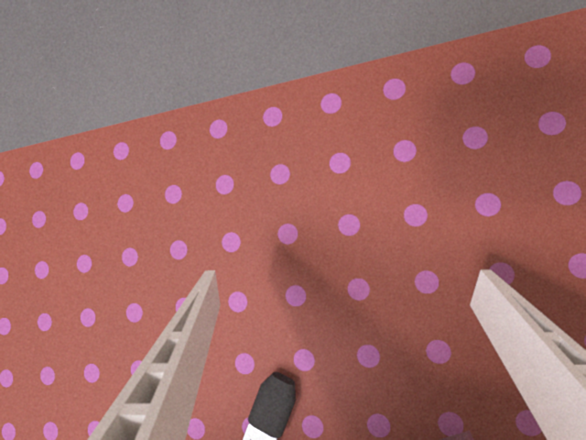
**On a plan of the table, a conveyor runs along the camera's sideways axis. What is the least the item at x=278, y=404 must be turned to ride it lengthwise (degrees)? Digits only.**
69

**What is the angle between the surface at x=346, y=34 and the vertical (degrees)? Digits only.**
90

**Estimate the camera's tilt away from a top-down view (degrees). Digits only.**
14

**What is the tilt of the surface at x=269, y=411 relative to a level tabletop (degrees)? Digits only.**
0

